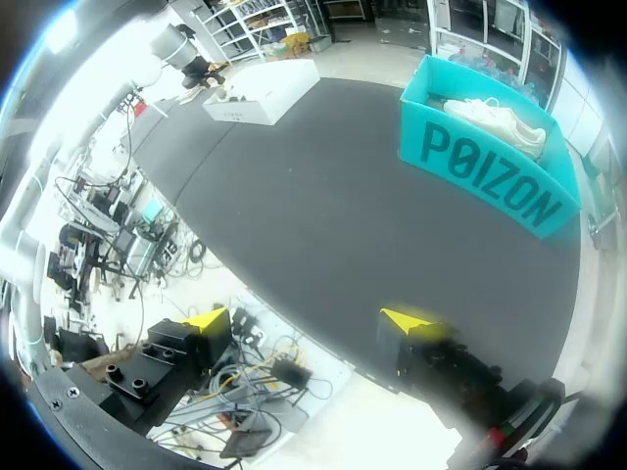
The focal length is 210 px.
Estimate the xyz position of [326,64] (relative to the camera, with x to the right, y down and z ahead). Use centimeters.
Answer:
(8.3, -73.0, 64.3)

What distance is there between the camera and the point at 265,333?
3.287 ft

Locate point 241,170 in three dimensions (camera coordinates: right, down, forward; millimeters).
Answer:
(-181, -183, 531)

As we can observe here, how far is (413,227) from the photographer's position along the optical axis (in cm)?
34.2

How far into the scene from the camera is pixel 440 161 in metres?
0.316

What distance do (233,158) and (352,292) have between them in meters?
0.502

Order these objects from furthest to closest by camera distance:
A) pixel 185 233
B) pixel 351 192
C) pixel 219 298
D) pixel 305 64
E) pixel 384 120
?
pixel 185 233 → pixel 219 298 → pixel 305 64 → pixel 384 120 → pixel 351 192

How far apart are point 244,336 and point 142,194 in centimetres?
273.6

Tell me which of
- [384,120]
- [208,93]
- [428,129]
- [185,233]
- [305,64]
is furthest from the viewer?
[185,233]

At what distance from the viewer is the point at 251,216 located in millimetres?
462

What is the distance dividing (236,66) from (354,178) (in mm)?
2020

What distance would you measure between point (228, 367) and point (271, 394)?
0.907ft

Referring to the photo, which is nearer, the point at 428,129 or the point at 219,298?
the point at 428,129

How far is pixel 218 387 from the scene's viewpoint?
2.523 feet

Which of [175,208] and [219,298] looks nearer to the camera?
[175,208]

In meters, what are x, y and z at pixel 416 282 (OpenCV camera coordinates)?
(0.186, 0.076, 0.309)

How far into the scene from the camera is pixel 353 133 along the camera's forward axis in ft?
1.506

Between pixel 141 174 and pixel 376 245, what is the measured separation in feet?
11.833

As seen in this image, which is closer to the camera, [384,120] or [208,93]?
[384,120]

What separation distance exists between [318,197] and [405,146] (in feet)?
0.689

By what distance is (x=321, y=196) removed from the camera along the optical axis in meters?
0.423

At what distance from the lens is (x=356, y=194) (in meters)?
0.400

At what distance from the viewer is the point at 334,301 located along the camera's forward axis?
34.4cm
